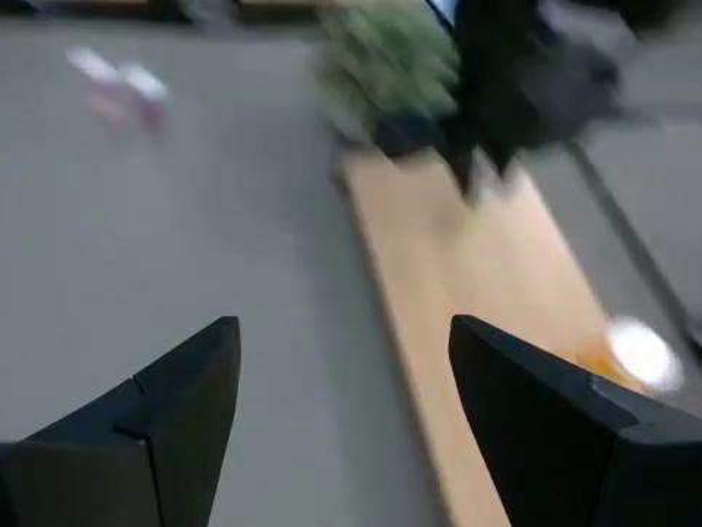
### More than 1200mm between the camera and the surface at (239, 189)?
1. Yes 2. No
2.

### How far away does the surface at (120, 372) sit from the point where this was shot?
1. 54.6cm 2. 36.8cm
2.

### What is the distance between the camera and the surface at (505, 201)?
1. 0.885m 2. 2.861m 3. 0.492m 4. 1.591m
3.

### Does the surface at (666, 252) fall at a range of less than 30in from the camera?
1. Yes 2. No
1.

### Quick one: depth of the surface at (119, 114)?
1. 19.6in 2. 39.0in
1.

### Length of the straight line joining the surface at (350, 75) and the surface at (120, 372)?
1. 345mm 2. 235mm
1.

